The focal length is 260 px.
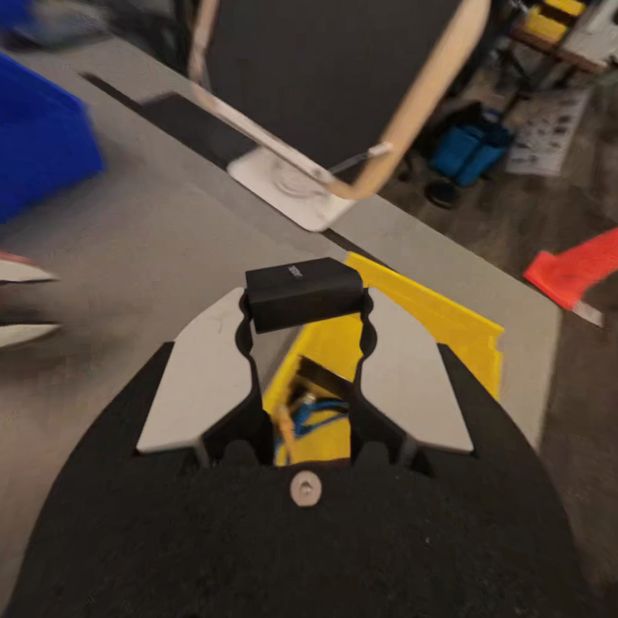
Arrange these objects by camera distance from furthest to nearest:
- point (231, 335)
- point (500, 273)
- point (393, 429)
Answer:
point (500, 273) → point (231, 335) → point (393, 429)

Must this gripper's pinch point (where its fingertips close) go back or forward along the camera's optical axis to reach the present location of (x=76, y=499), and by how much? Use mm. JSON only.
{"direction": "back", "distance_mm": 93}

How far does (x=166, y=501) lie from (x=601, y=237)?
77.34 inches

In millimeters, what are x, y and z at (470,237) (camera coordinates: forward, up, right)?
(1586, 438, 986)

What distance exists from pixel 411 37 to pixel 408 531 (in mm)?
409

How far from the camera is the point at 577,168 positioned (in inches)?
88.21

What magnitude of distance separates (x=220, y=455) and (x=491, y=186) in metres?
2.447

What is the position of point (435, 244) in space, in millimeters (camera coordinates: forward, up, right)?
(517, 128, 253)

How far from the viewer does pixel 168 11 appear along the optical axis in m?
0.946

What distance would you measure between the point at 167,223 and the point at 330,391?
1.202 feet

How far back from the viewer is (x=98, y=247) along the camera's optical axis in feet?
1.247

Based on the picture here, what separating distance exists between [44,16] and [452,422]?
1105 mm

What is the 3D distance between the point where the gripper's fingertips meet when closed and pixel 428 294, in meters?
0.235

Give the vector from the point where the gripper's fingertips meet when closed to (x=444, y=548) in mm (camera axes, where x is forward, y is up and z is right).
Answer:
(-101, -49, 23)

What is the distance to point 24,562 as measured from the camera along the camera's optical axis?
43 millimetres

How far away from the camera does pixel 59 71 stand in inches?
21.74

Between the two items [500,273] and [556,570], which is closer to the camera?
[556,570]

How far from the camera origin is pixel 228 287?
0.390 m

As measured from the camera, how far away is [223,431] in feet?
0.213

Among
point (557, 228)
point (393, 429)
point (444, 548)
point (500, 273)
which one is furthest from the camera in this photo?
point (557, 228)

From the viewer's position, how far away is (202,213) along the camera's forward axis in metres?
0.445

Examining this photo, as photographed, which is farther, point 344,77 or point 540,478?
point 344,77

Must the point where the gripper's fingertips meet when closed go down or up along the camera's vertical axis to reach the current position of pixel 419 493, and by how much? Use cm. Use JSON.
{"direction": "down", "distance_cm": 4.4}

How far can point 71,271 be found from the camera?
0.356m

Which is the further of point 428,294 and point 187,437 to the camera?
point 428,294

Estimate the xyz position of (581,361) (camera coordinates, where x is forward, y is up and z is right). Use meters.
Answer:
(1.309, -0.267, 1.374)

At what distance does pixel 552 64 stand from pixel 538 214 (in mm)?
901
